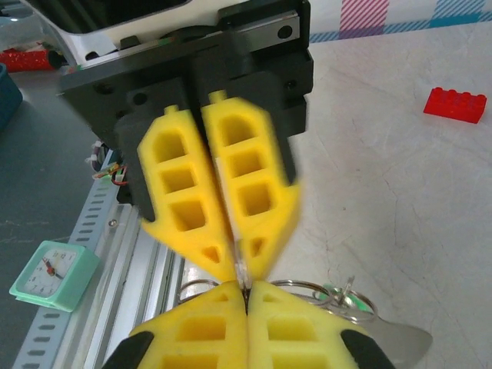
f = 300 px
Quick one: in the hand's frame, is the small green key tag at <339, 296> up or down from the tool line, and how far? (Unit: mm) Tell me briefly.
Go 141 millimeters down.
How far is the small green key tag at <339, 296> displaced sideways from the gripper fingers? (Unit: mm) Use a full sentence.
Measured sideways from the fingers, the position of the small green key tag at <339, 296> is 87 millimeters right.
